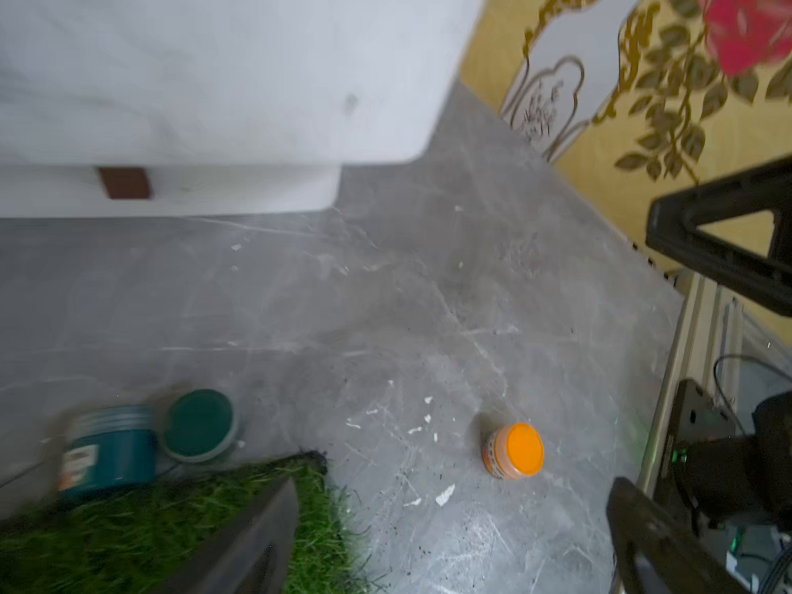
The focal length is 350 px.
Width across the orange can at (514, 446), please. Measure in m. -> 0.044
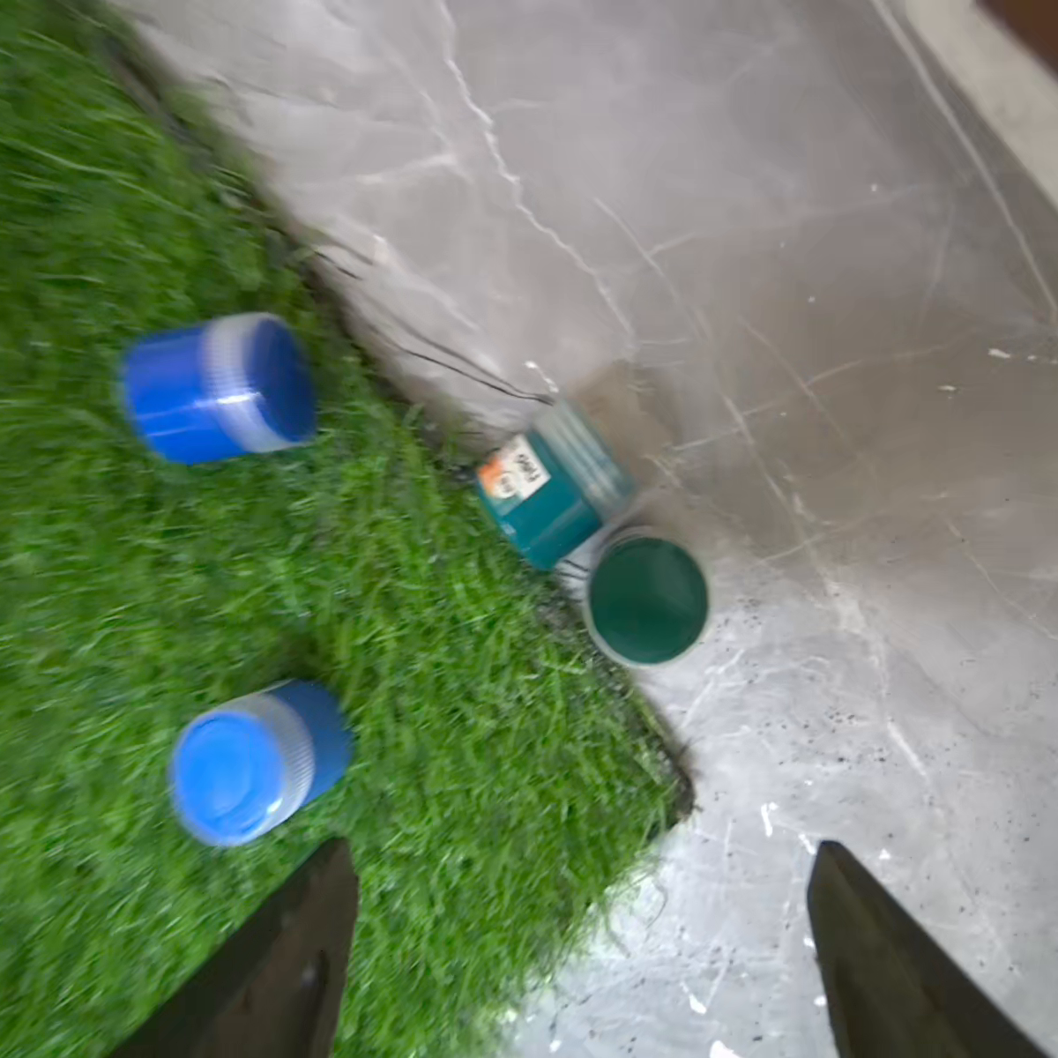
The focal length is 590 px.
Width across the teal paint can at (555, 487), please. Measure in m. -> 0.038
